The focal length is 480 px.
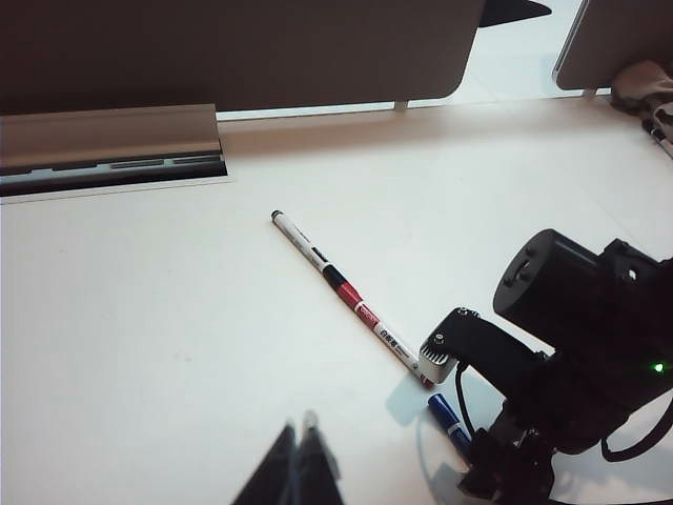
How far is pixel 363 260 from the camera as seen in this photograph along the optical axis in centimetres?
58.1

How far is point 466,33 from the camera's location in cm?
75.6

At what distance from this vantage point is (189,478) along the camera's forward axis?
0.390 m

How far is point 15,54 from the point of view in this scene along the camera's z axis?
59.3 cm

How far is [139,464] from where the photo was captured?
0.393 metres

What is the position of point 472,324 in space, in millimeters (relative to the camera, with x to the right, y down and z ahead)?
(100, 55, 375)

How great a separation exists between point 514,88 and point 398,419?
2.473 feet

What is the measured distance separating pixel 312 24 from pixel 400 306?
42.1 centimetres

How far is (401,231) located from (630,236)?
322 millimetres

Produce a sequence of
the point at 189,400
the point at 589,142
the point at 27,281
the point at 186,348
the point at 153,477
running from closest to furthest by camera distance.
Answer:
1. the point at 153,477
2. the point at 189,400
3. the point at 186,348
4. the point at 27,281
5. the point at 589,142

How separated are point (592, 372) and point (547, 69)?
91.8cm

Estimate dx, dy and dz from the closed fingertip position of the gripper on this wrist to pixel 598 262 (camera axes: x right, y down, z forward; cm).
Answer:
(15.3, -3.3, 17.8)

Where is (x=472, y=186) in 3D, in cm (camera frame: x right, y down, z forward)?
(18.8, -9.9, 70.8)

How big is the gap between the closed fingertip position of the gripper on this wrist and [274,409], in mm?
362

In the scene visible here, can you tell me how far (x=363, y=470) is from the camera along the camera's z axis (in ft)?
1.333

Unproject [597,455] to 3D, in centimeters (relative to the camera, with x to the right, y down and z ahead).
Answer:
(22.9, 18.3, 43.6)

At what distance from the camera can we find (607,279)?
266 millimetres

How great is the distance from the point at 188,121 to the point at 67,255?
0.857ft

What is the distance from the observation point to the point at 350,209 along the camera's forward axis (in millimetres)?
645

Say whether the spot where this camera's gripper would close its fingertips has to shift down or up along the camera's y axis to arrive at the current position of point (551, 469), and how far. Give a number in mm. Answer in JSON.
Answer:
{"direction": "down", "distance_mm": 109}

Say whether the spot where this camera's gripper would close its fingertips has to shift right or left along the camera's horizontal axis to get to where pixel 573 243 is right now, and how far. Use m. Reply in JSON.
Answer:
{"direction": "right", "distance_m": 0.144}

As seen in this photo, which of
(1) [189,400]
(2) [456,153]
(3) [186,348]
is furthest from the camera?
(2) [456,153]

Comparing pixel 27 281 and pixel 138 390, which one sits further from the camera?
pixel 27 281

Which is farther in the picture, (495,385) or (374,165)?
(374,165)

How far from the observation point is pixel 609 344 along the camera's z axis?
271 millimetres

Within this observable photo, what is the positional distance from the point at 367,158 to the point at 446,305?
29.2 cm
